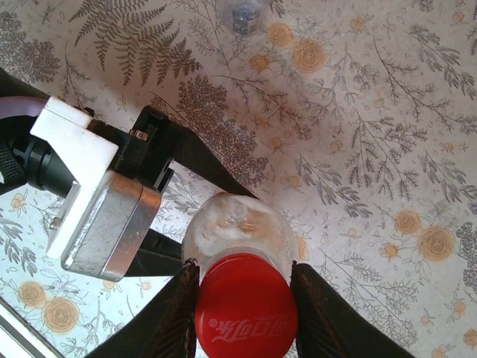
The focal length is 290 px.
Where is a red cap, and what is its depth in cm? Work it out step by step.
Location: (246, 309)
Opposite edges: (197, 305), (295, 305)
Apparent size = 295 - 197 = 98 px
Real size: about 2.8 cm
Depth = focal length * real size / apparent size = 290 * 2.8 / 98 = 8.3 cm
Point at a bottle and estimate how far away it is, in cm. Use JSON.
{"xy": [239, 281], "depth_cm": 8.4}
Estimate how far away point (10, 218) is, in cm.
32.5
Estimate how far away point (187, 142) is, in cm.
18.4
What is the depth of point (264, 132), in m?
0.328
